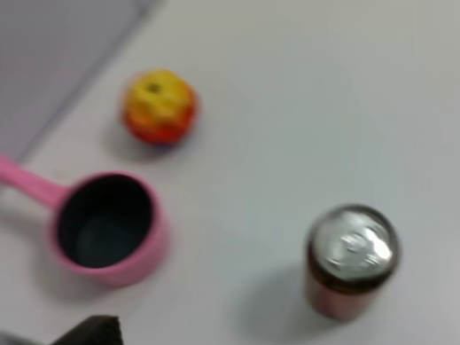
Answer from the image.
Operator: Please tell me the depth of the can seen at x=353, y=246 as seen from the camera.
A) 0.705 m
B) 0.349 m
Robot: B)
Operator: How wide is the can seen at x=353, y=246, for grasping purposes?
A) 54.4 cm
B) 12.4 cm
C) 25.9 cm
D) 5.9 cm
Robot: D)
